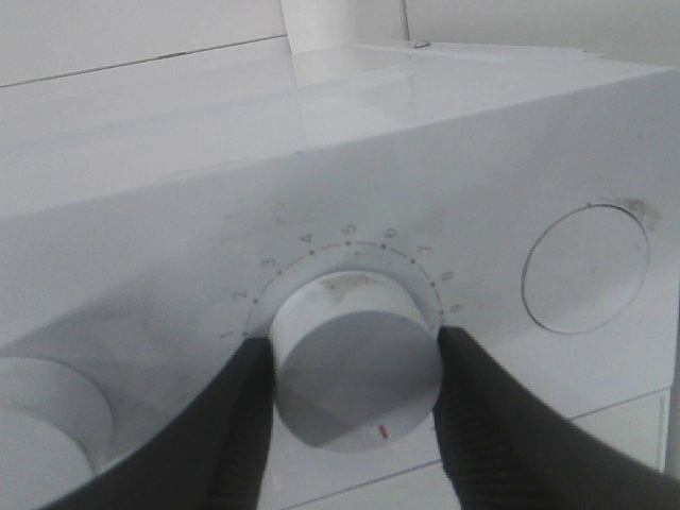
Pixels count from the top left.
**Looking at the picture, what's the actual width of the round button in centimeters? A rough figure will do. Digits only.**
3

